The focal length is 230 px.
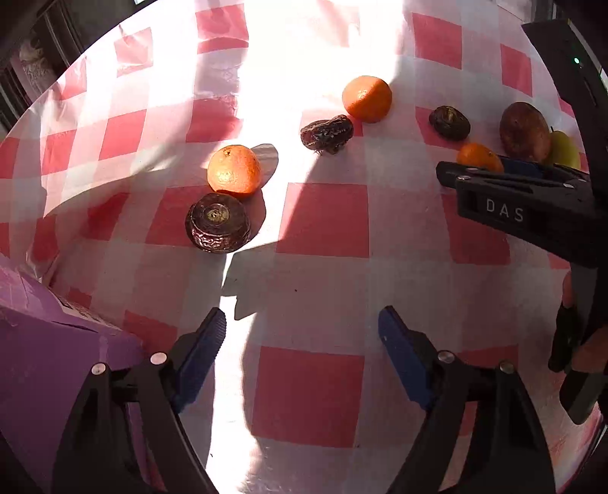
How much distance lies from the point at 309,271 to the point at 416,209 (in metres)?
0.084

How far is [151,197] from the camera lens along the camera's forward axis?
178mm

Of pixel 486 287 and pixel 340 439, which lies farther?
pixel 486 287

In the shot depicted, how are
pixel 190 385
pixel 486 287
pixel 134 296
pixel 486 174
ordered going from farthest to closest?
pixel 134 296
pixel 486 287
pixel 486 174
pixel 190 385

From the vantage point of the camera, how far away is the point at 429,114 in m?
0.181

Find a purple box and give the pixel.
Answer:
(57,350)

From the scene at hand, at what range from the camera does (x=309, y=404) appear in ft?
0.342

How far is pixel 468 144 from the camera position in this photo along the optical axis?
13.1 centimetres

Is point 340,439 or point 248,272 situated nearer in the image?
point 340,439

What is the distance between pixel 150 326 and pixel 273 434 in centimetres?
10.5

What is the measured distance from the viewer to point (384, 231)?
140 millimetres

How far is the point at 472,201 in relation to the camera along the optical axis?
0.277ft

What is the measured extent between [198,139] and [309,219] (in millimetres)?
146

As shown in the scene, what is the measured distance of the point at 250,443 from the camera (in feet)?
0.314

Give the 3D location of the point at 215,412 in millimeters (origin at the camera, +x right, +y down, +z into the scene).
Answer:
(-50, 94, 105)

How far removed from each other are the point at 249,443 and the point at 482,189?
0.173 metres

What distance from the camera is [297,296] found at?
13.0cm

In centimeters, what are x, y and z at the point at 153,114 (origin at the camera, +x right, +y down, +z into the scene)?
(-15.7, -14.1, 18.1)
